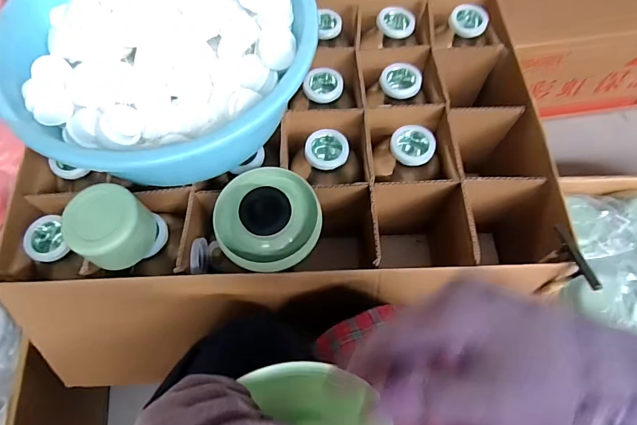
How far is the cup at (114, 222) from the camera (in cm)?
46.2
